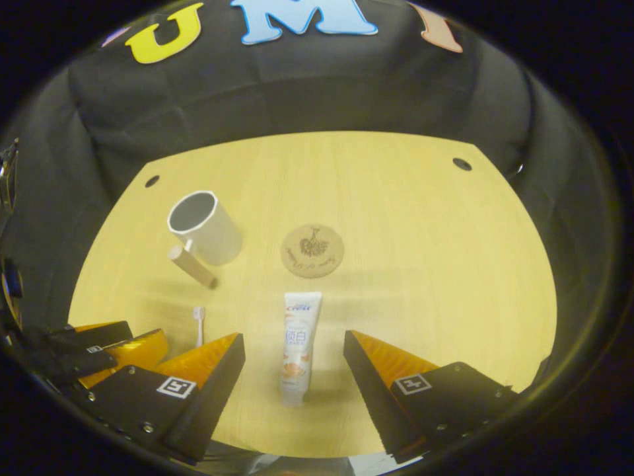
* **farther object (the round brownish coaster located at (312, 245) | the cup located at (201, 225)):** The round brownish coaster
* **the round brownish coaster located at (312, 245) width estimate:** 9 centimetres
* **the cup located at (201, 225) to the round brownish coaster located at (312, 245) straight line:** 15 centimetres
